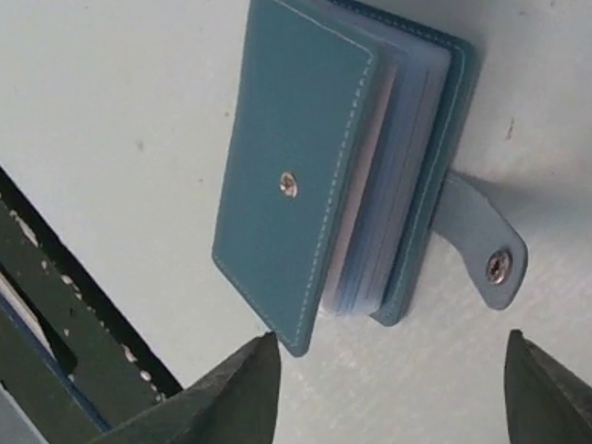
Q: Please verify whether the lens is less than 9 centimetres from the surface at (322, 41). Yes or no?
A: no
Q: Please verify whether the lens is less than 10 centimetres from the cover @ (287, 183). Yes or no?
A: no
Q: Please verify whether the lens is less than 9 centimetres from the surface at (363, 165). Yes or no?
A: no
Q: Please verify whether the lens is less than 12 centimetres from the surface at (366, 99). Yes or no?
A: no
